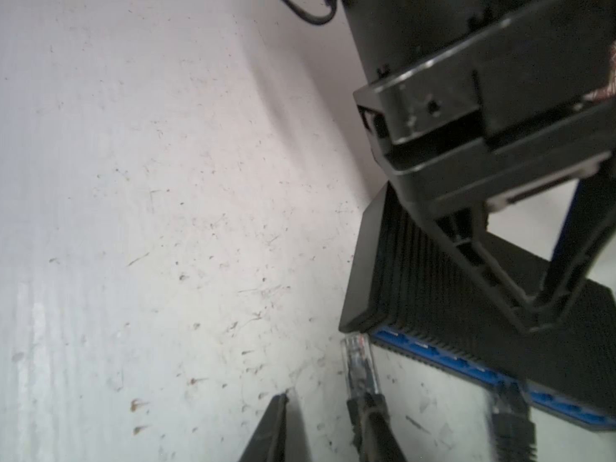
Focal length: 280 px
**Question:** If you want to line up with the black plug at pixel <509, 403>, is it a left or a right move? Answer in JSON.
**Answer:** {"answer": "right"}

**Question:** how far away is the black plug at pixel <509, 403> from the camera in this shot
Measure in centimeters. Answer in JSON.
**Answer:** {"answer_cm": 12}

